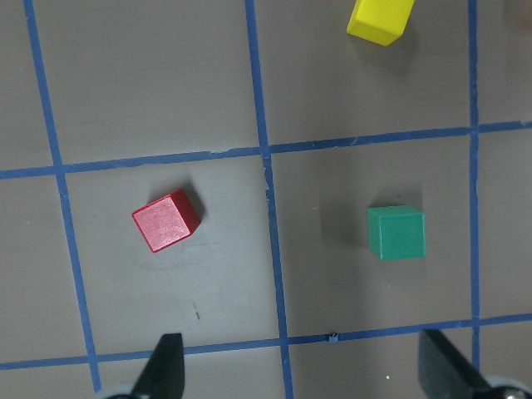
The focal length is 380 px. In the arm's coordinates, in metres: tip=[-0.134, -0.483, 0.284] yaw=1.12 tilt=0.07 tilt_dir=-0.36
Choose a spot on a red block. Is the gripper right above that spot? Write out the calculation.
Red block: at (167, 220)
Where the gripper would land: (277, 207)
Gap right in the image ≈ -0.116 m
Gap up in the image ≈ -0.004 m
Image right, in the arm's axes = (cos(yaw), sin(yaw)) = (cos(1.12), sin(1.12)) = (0.436, 0.900)
Image up, in the arm's axes = (-sin(yaw), cos(yaw)) = (-0.900, 0.436)
Move = gap right × image right + gap up × image up = -0.116 × (0.436, 0.900) + (-0.004) × (-0.900, 0.436) = (-0.047, -0.106) m
New position = tip + move = (-0.134, -0.483) + (-0.047, -0.106) = (-0.181, -0.589) m
Distance to move = √((-0.047)² + (-0.106)²) = 0.116 m
Lined up (within 0.02 m)? 0.116 ≥ 0.02, so no
